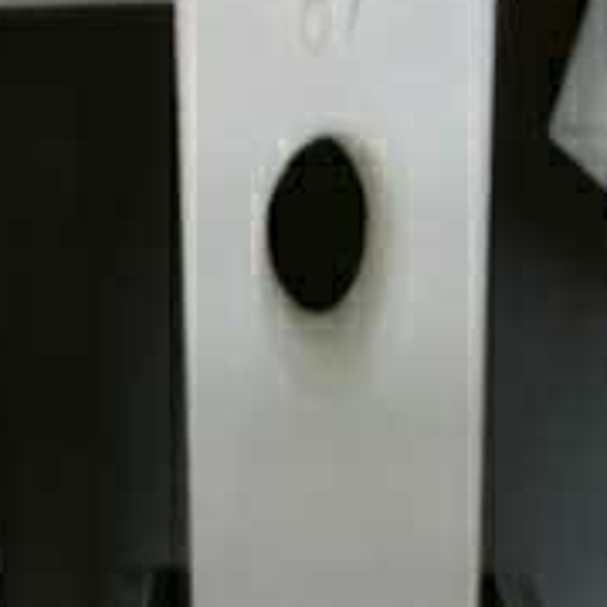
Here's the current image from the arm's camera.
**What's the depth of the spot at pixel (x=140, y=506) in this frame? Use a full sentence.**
The depth of the spot at pixel (x=140, y=506) is 0.09 meters.

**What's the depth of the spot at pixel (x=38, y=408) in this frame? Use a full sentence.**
The depth of the spot at pixel (x=38, y=408) is 0.09 meters.

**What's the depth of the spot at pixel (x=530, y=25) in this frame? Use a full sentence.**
The depth of the spot at pixel (x=530, y=25) is 0.09 meters.

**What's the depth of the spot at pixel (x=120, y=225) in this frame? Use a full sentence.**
The depth of the spot at pixel (x=120, y=225) is 0.09 meters.

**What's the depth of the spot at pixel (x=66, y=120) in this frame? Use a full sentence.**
The depth of the spot at pixel (x=66, y=120) is 0.09 meters.

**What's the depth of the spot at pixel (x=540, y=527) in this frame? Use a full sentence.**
The depth of the spot at pixel (x=540, y=527) is 0.09 meters.

